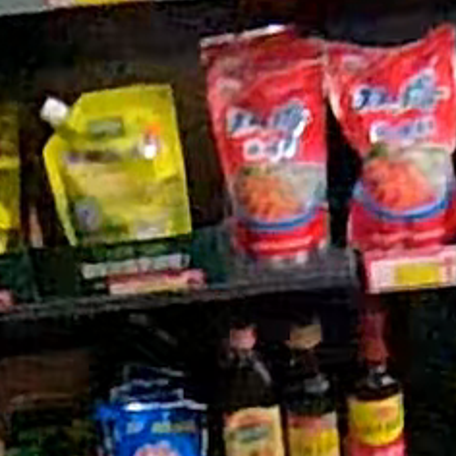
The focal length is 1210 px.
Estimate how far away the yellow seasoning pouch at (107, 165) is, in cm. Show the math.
Edge pixels: (107, 88), (128, 244)
Real span ~ 14.5 cm
Span in pixels = sqrt((128 - 107)**2 + (244 - 88)**2) = 157 px
Depth = focal length * real span / span in pixels = 1210 * 14.5 / 157 = 111.8 cm
